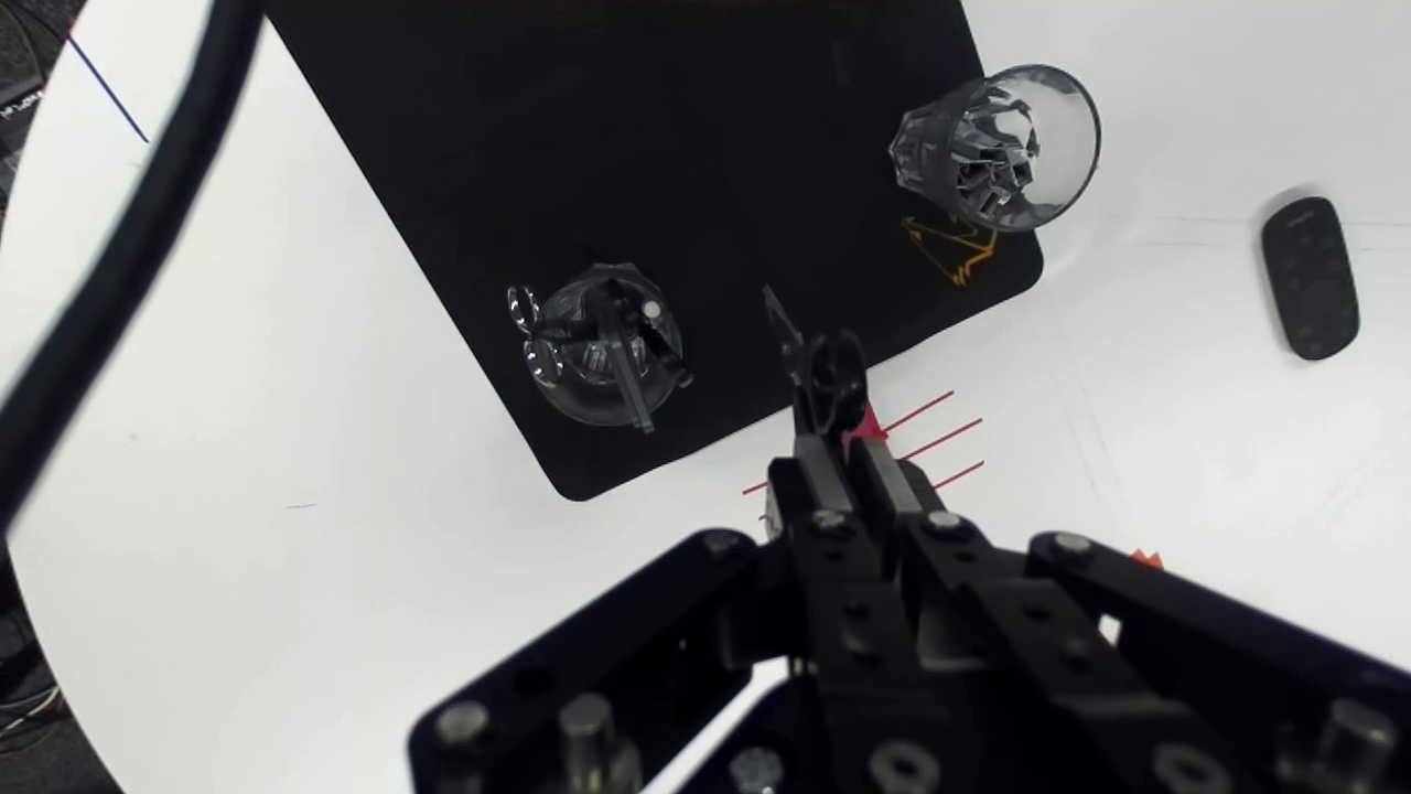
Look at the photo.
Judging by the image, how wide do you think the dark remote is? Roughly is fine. 6 centimetres
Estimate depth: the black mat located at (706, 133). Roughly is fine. 50 centimetres
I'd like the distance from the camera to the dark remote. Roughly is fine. 55 centimetres
